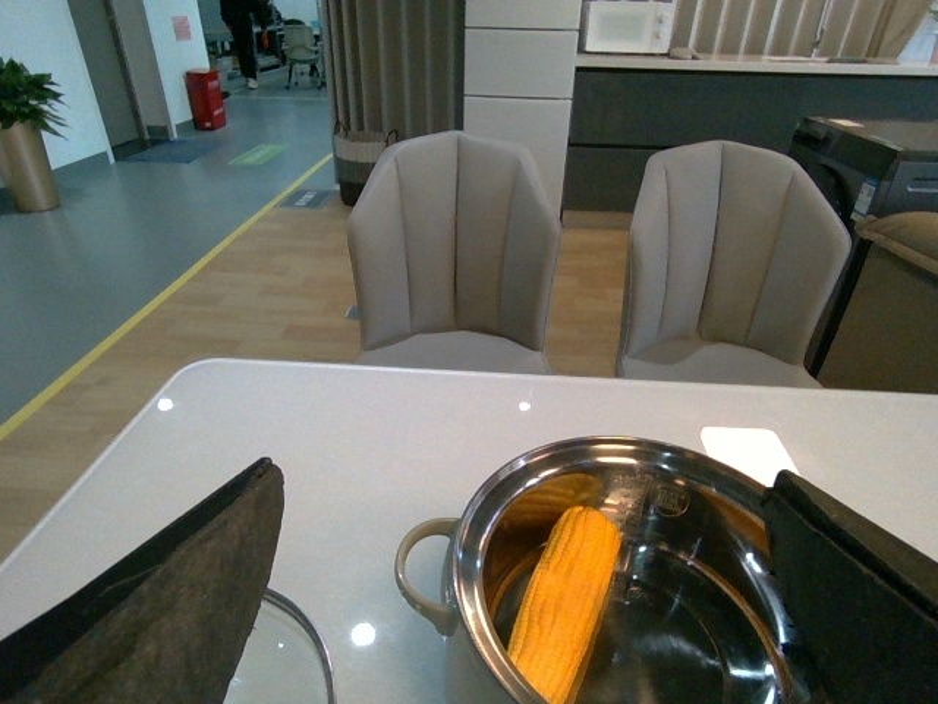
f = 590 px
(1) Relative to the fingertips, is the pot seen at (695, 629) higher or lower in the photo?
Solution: Lower
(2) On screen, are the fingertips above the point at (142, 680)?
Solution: Yes
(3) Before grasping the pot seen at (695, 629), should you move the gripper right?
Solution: Yes
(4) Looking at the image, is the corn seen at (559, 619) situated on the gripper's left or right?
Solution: Right
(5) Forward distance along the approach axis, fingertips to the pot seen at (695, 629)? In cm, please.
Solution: 18.5 centimeters
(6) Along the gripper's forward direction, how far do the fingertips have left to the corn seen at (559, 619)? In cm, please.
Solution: 15.7 centimeters
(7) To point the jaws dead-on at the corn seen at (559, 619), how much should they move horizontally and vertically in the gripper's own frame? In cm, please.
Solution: Right 4.9 centimeters / down 25.4 centimeters
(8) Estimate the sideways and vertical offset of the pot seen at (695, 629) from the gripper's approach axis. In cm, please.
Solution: Right 15.4 centimeters / down 30.4 centimeters
